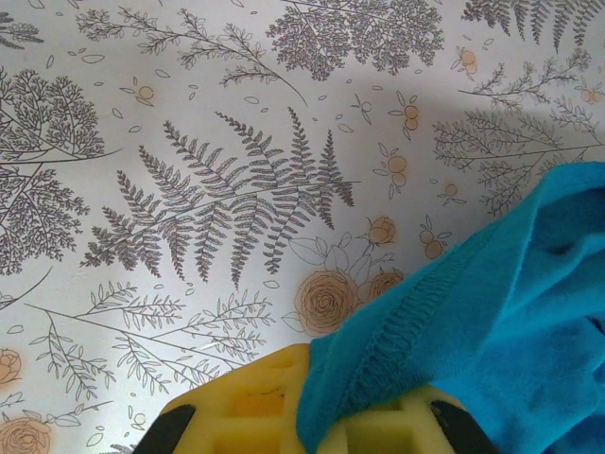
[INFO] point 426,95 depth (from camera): 24.6 cm
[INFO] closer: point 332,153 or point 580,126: point 332,153
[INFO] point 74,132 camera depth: 19.5 cm
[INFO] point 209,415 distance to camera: 6.1 cm
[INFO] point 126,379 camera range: 19.7 cm
